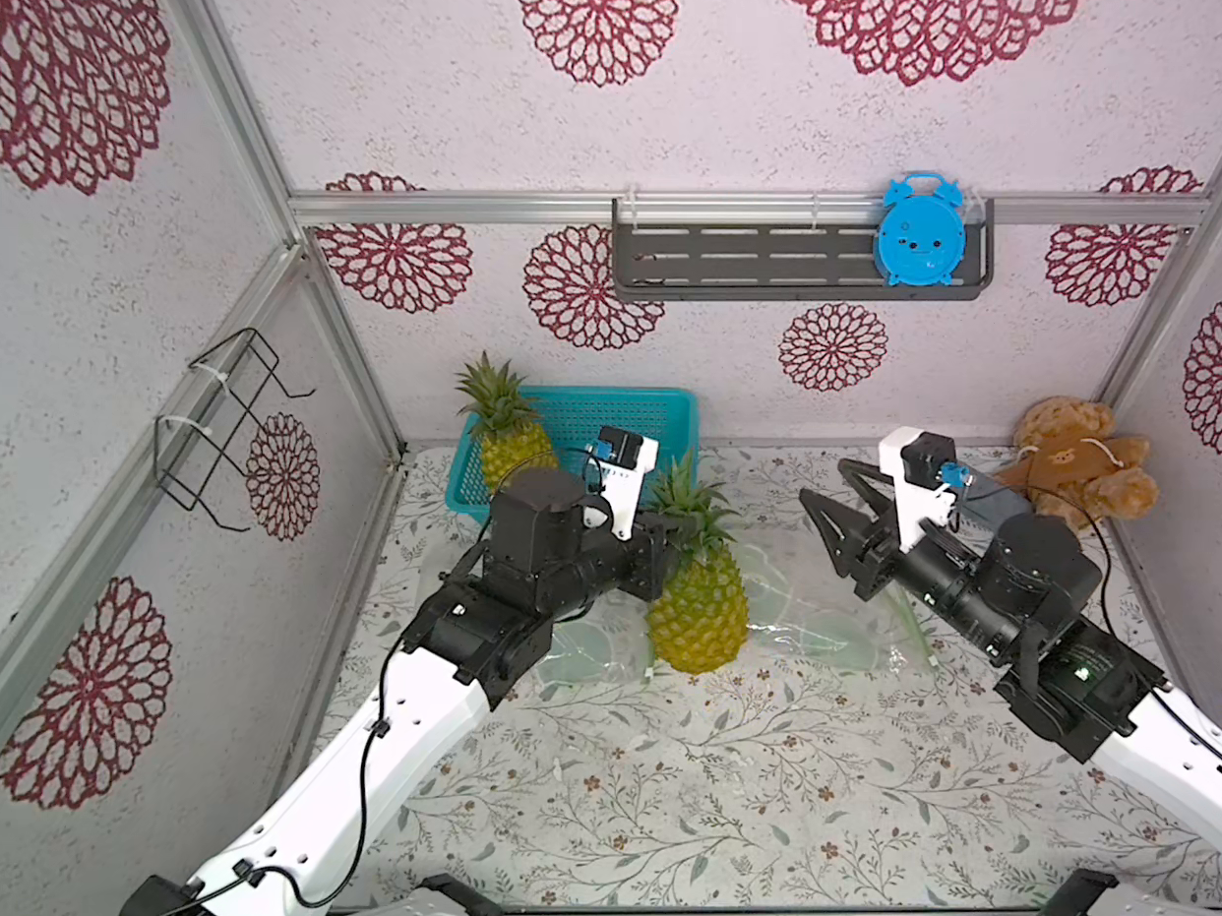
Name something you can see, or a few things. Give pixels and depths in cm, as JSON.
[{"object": "black wire rack", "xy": [182, 451], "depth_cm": 73.4}, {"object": "blue alarm clock", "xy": [922, 234], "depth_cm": 90.2}]
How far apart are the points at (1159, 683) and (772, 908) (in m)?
0.496
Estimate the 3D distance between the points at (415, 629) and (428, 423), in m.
0.812
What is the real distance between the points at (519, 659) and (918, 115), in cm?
78.7
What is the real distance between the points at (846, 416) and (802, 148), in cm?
47.2
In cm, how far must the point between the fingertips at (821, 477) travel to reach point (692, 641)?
23.6
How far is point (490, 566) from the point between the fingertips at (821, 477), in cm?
28.5
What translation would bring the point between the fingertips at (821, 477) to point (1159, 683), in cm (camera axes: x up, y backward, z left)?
-14.6, 14.4, -20.6
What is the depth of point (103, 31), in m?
0.679
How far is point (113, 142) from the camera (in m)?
0.689
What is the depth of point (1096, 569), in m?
0.477
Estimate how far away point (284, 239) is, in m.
0.958
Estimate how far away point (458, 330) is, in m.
1.108
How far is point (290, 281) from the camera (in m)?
0.920
